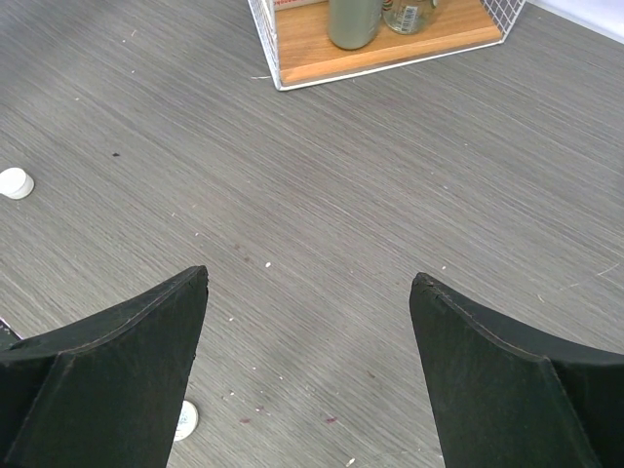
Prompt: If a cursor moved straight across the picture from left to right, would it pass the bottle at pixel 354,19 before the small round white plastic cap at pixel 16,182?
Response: no

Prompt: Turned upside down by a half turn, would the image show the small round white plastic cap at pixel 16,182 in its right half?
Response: yes

